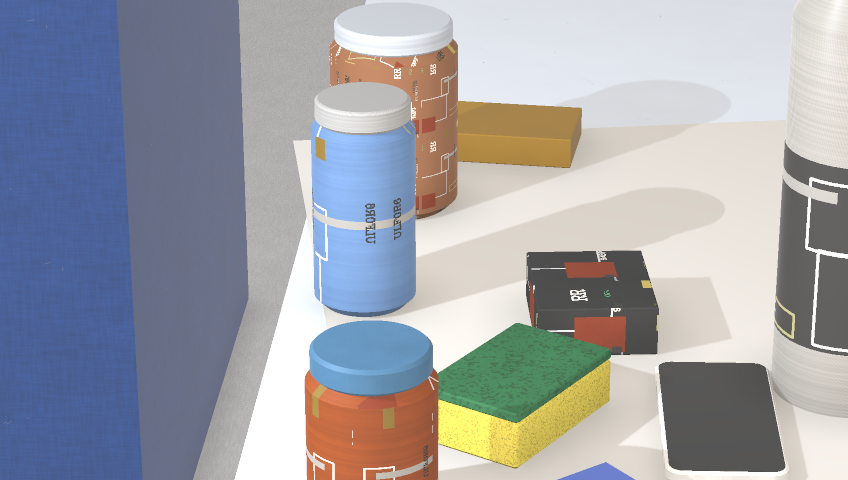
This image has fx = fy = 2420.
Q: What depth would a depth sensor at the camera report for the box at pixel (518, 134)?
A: The z-distance from the camera to the box at pixel (518, 134) is 5.9 ft.
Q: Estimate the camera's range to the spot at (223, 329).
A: From the lens, the spot at (223, 329) is about 10.2 ft away.
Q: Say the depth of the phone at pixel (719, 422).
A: The phone at pixel (719, 422) sits 4.6 ft from the camera.
